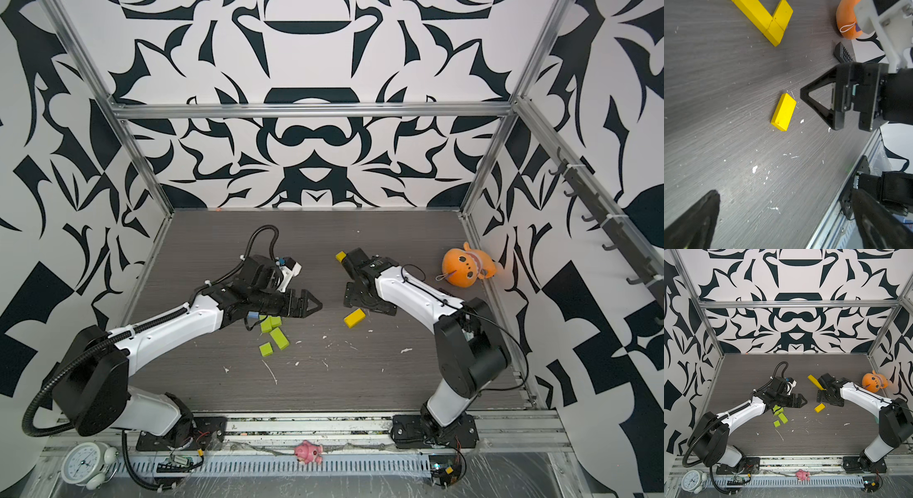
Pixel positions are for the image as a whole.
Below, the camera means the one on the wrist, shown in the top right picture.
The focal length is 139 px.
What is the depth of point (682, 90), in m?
0.17
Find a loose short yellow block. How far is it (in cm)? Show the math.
Position in the image: (783, 112)
Opposite edges: (778, 128), (790, 95)
Apparent size = √((790 - 778)² + (128 - 95)²) = 35 px
Real size ≈ 6.4 cm
Depth = focal length · real size / apparent size = 139 · 6.4 / 35 = 25.4 cm
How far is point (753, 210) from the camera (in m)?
0.21
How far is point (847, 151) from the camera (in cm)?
42.2
